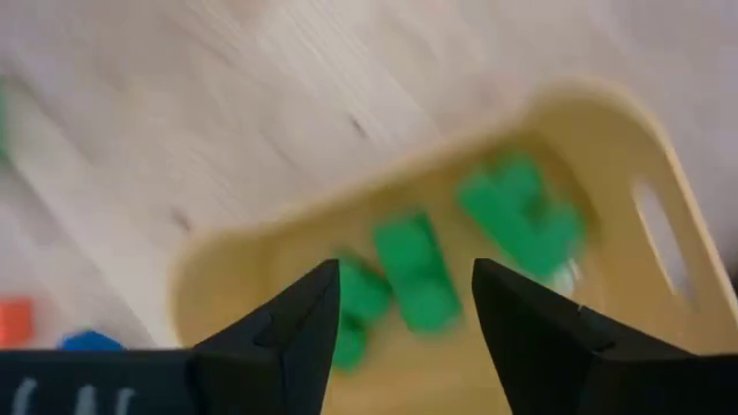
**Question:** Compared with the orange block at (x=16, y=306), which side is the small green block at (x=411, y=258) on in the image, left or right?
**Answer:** right

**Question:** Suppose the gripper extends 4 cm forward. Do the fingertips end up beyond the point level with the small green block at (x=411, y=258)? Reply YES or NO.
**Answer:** NO

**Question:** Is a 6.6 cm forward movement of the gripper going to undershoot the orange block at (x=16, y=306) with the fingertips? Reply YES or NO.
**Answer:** YES

